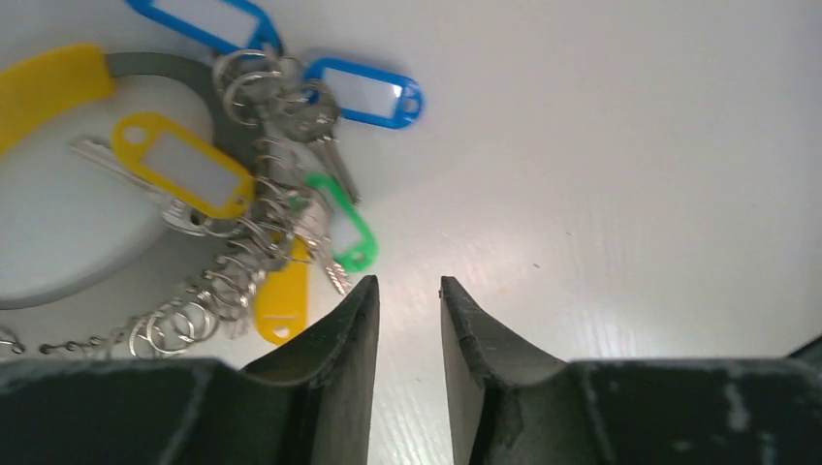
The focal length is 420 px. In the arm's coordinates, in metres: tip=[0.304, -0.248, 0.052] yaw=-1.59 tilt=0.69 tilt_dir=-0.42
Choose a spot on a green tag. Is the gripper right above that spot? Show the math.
Green tag: pixel (355, 257)
Going straight down, the gripper lands at: (379, 251)
Gap right in the picture ≈ -0.011 m
Gap up in the picture ≈ -0.001 m
Picture right, in the arm's axes = (cos(yaw), sin(yaw)) = (cos(-1.59), sin(-1.59)) = (-0.019, -1.000)
Picture up, in the arm's axes = (-sin(yaw), cos(yaw)) = (1.000, -0.019)
Move = gap right × picture right + gap up × picture up = -0.011 × (-0.019, -1.000) + (-0.001) × (1.000, -0.019) = (-0.001, 0.011) m
Target = tip + move = (0.304, -0.248) + (-0.001, 0.011) = (0.303, -0.237) m
Distance to move = √((-0.001)² + 0.011²) = 0.011 m
Lined up (within 0.02 m)? 0.011 < 0.02, so yes
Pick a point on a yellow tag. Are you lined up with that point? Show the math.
Yellow tag: pixel (170, 157)
Going straight down, the gripper lands at: (379, 251)
Gap right in the picture ≈ -0.077 m
Gap up in the picture ≈ 0.046 m
Picture right, in the arm's axes = (cos(yaw), sin(yaw)) = (cos(-1.59), sin(-1.59)) = (-0.019, -1.000)
Picture up, in the arm's axes = (-sin(yaw), cos(yaw)) = (1.000, -0.019)
Move = gap right × picture right + gap up × picture up = -0.077 × (-0.019, -1.000) + 0.046 × (1.000, -0.019) = (0.047, 0.076) m
Target = tip + move = (0.304, -0.248) + (0.047, 0.076) = (0.351, -0.172) m
Distance to move = √(0.047² + 0.076²) = 0.089 m
Lined up (within 0.02 m)? 0.089 ≥ 0.02, so no
